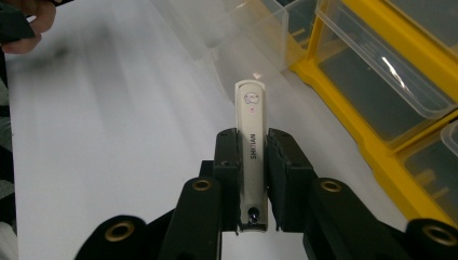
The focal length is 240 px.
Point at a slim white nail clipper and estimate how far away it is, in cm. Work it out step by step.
Pixel: (250, 89)
Opposite edges: (250, 80), (252, 230)
Apparent size = √((252 - 250)² + (230 - 80)²) = 150 px
Real size ≈ 5.7 cm
Distance from the camera = focal length × real size / apparent size = 240 × 5.7 / 150 = 9.1 cm
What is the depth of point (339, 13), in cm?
16.8
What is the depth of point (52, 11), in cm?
27.2
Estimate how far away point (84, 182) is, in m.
0.248
